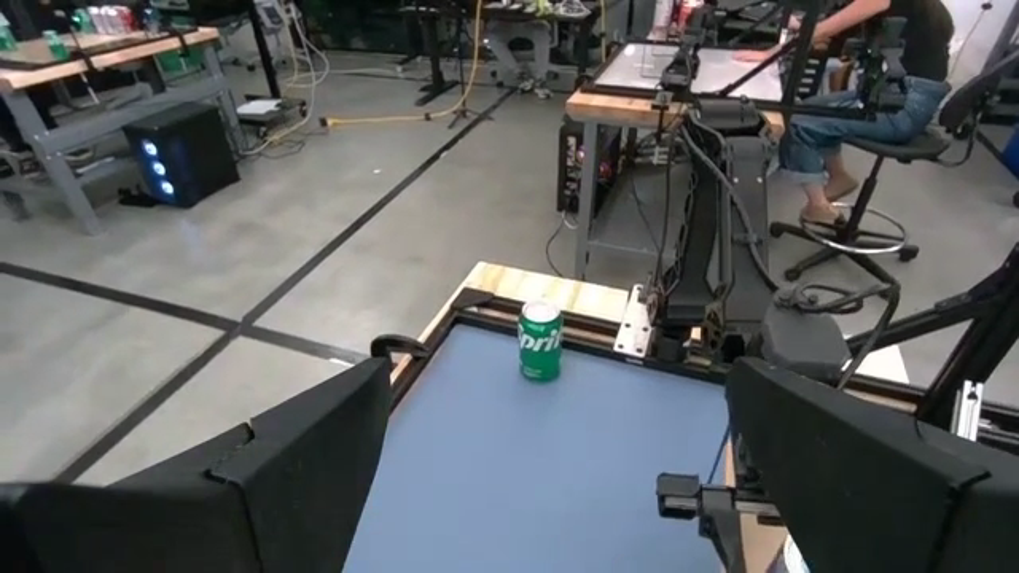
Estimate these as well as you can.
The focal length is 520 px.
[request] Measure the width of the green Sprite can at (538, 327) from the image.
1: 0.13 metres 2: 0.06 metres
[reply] 2
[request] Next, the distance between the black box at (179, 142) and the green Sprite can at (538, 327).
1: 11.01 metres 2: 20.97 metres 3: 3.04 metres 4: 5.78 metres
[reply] 3
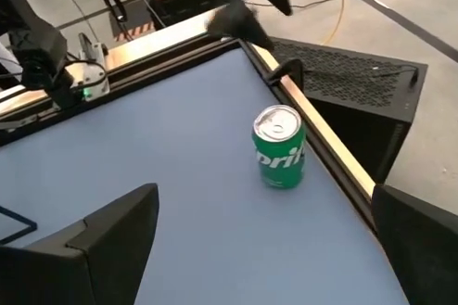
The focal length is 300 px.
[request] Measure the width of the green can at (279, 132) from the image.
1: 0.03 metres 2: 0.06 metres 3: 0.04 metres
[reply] 2
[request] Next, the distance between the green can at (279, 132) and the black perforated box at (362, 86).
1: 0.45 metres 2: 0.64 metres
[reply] 2
